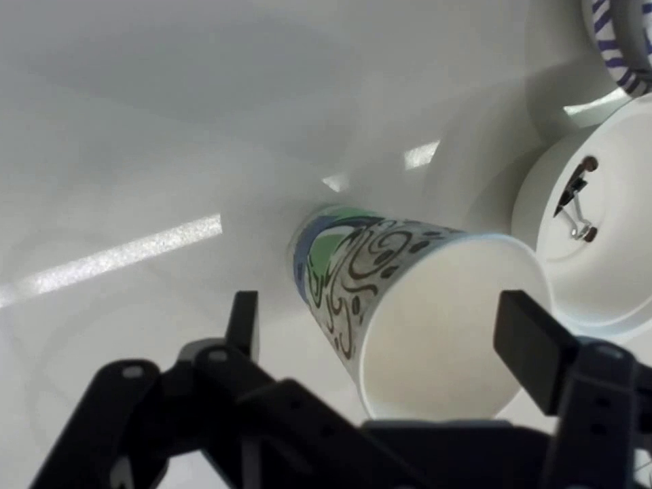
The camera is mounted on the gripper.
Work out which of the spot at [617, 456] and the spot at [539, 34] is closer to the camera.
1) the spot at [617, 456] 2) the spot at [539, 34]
1) the spot at [617, 456]
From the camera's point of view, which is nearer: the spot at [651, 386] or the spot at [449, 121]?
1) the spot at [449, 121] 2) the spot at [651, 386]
2) the spot at [651, 386]
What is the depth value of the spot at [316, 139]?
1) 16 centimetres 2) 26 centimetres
2) 26 centimetres
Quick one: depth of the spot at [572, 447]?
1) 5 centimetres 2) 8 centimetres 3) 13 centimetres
2) 8 centimetres
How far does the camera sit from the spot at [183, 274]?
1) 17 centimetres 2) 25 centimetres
2) 25 centimetres
